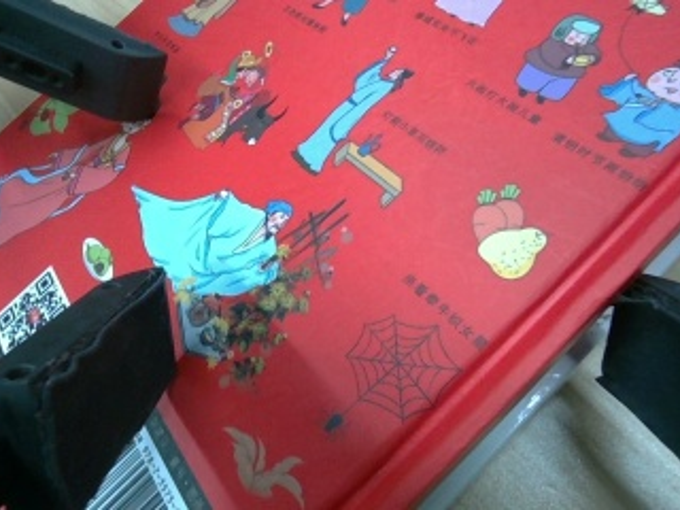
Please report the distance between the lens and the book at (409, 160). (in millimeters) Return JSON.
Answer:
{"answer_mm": 109}
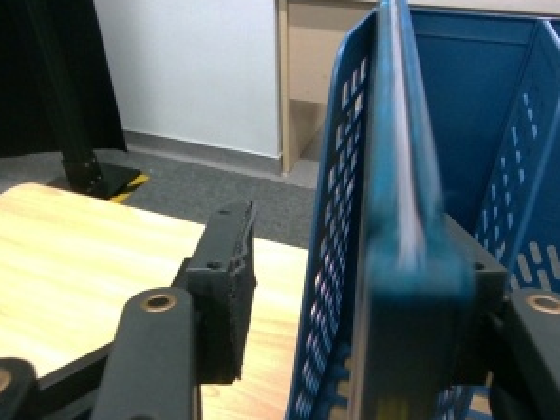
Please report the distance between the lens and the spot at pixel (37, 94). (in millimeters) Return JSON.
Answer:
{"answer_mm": 1474}
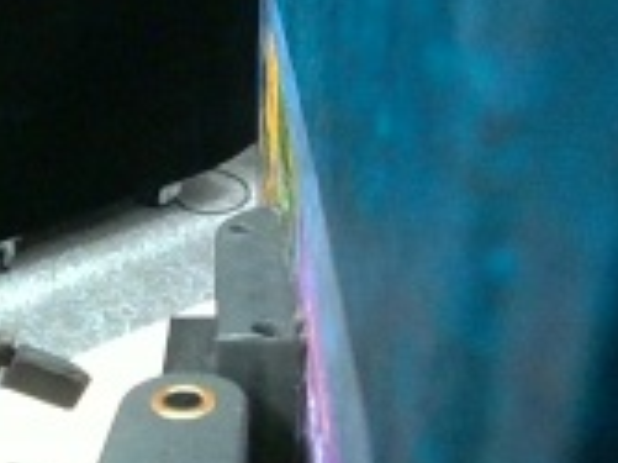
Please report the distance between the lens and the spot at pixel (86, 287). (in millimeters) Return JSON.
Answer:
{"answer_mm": 1591}
